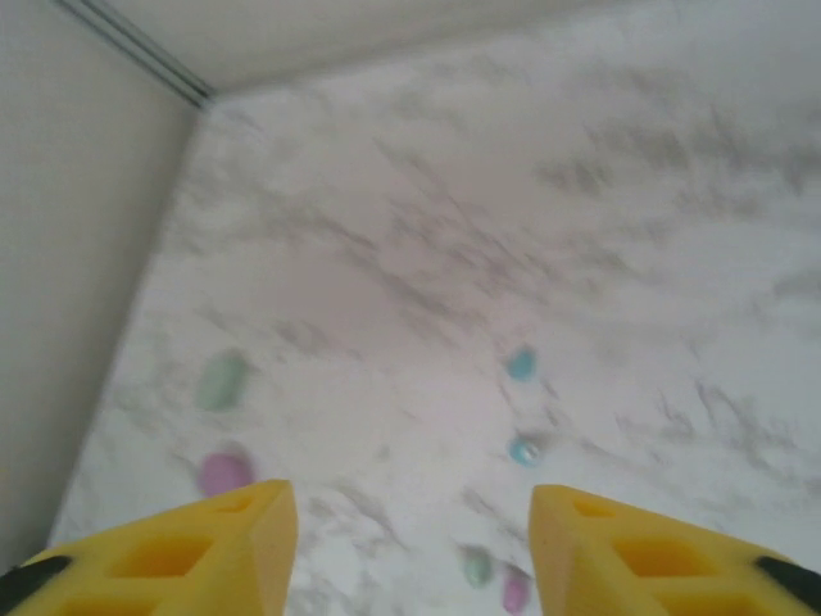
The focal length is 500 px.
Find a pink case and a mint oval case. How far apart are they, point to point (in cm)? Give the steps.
Pink case: at (226, 472), depth: about 48.0 cm
Mint oval case: at (222, 381), depth: about 52.3 cm
Offset in the image plane: about 8.4 cm
Depth offset = 52.3 - 48.0 = 4.3 cm
Straight-line distance = sqrt(offset in the image plane^2 + depth offset^2) = sqrt(8.4^2 + 4.3^2) = 9.4 cm
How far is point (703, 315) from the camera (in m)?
0.34
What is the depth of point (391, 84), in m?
0.57
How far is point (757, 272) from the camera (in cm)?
32.8
